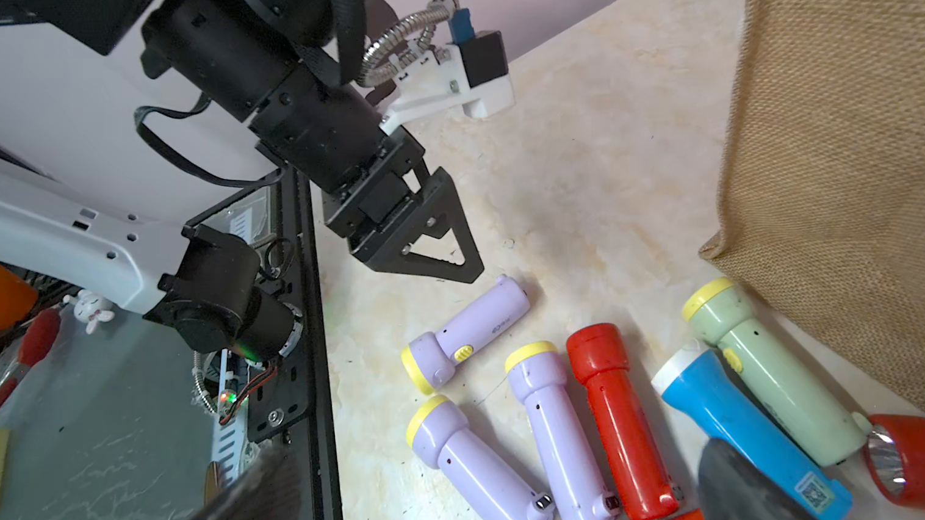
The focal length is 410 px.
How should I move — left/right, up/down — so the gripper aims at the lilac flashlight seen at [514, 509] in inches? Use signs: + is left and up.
-0.4, -7.5

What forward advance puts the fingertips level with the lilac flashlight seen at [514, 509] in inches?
4.3

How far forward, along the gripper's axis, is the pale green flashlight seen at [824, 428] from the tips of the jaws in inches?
4.5

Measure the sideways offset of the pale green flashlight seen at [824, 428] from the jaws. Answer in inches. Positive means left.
-7.8

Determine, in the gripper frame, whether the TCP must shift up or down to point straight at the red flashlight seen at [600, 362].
down

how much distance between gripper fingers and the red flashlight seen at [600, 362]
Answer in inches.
9.0

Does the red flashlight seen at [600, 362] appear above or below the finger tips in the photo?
above

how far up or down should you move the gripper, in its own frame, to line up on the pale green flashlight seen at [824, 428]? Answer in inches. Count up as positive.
-4.8

